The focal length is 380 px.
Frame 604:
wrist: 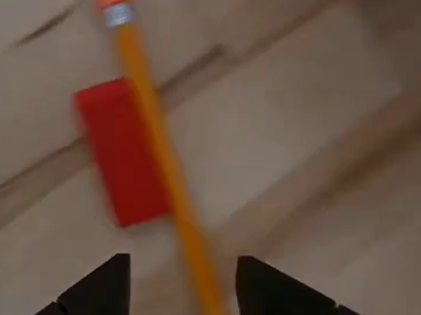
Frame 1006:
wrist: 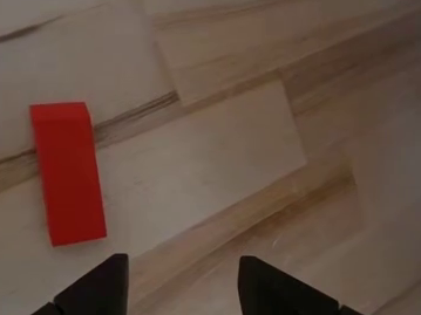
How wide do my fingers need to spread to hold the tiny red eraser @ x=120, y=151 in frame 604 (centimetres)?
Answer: 1.8 cm
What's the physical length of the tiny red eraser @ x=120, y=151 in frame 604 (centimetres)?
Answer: 5.0 cm
